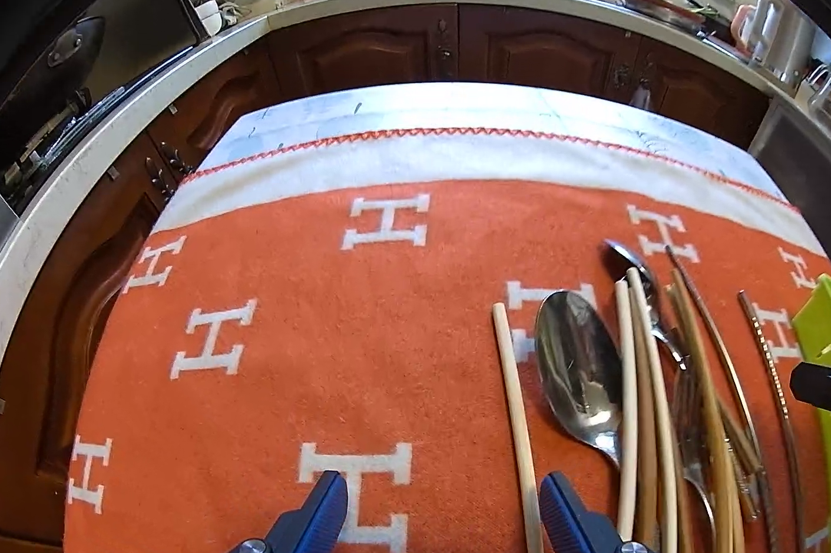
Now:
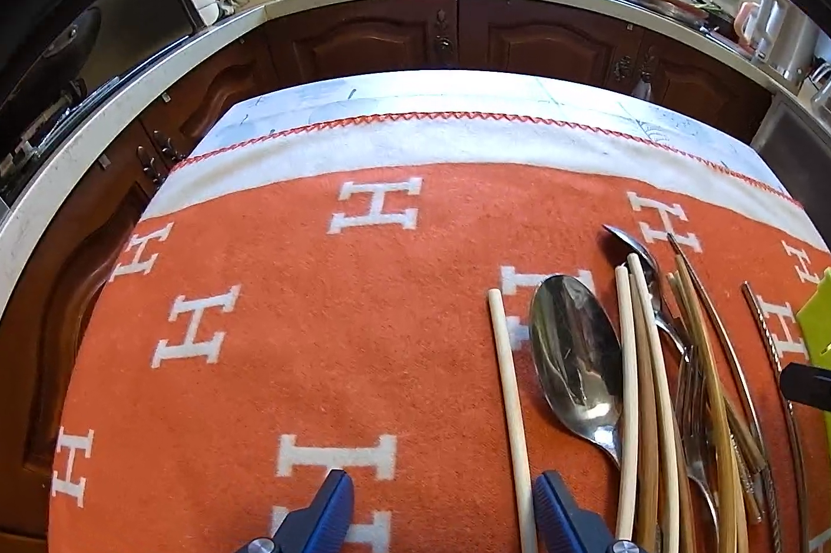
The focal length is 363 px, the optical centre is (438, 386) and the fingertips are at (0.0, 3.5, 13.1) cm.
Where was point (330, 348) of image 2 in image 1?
[346, 361]
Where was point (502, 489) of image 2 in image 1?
[510, 491]
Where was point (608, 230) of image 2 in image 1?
[608, 245]
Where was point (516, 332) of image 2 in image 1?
[523, 344]
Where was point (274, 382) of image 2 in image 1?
[293, 393]
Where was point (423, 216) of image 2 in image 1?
[432, 232]
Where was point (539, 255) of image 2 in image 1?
[542, 269]
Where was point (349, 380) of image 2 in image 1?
[365, 391]
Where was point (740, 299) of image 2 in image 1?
[736, 307]
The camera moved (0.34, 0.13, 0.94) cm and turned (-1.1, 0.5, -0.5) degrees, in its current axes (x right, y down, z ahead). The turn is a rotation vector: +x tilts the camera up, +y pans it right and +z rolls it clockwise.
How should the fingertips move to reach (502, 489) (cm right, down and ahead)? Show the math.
Match in image 1: (510, 491)
Lens distortion: small
Corrected for the turn = (510, 491) rotated by (1.1, -0.5, 0.5) degrees = (505, 484)
Shift in y = 484 - 489 = -5 px, too small to triangulate
Depth ≈ 12.4 cm
Right of the camera ≈ 2.3 cm
Down from the camera ≈ 3.7 cm
Offset = (right, down, depth) - fingertips = (2.3, 3.7, 12.4) - (0.0, 3.5, 13.1) = (2.3, 0.2, -0.7) cm
Between the fingers? maybe
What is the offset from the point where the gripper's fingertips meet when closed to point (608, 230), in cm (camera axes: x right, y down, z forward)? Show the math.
Match in image 1: (608, 245)
Lens distortion: too large to triangulate
Depth ≈ 15.7 cm
Right of the camera ≈ 8.6 cm
Down from the camera ≈ -7.9 cm
Offset = (right, down, depth) - fingertips = (8.6, -7.9, 15.7) - (0.0, 3.5, 13.1) = (8.6, -11.4, 2.6) cm
Between the fingers? no
